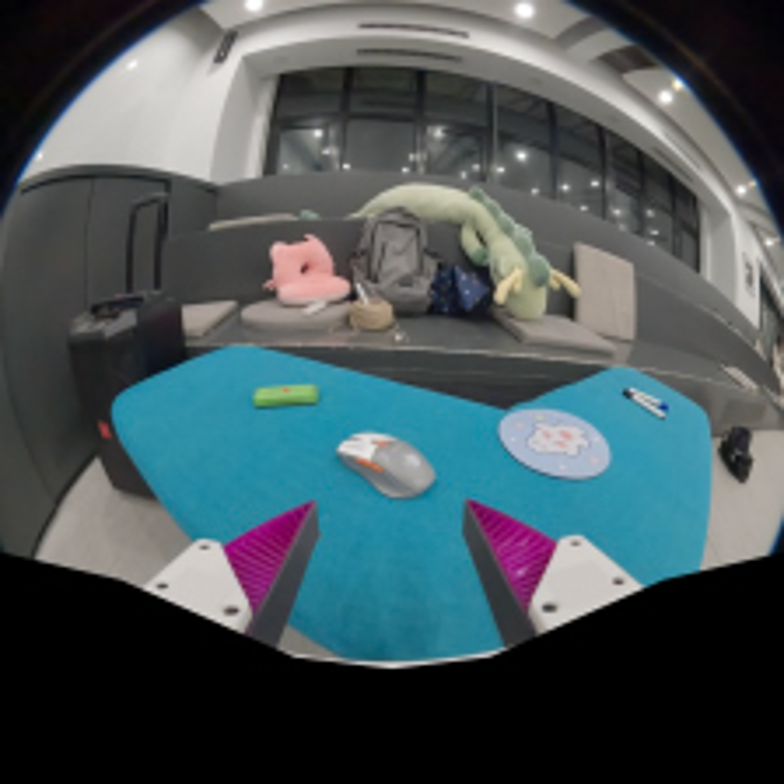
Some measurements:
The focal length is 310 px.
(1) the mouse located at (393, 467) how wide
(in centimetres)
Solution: 5.7 cm
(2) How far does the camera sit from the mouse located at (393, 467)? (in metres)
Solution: 0.336 m
